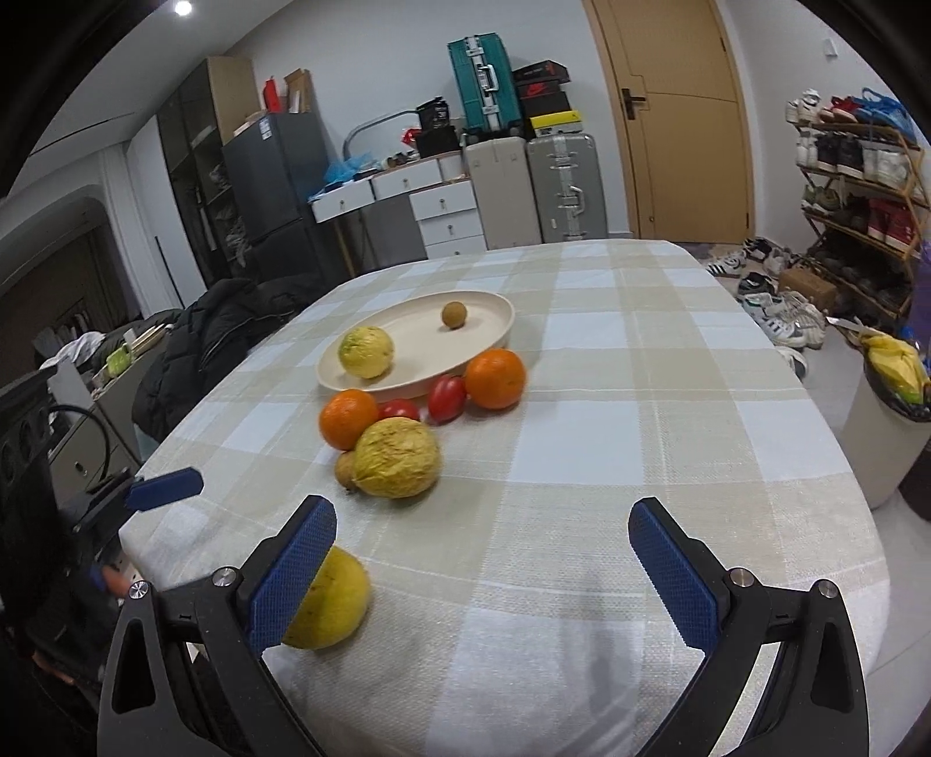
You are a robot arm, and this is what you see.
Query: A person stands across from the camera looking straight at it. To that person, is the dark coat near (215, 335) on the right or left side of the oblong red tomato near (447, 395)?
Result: right
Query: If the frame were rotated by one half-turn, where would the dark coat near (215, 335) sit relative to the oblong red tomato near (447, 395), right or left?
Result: right
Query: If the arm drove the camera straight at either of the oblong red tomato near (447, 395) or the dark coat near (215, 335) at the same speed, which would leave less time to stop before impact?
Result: the oblong red tomato
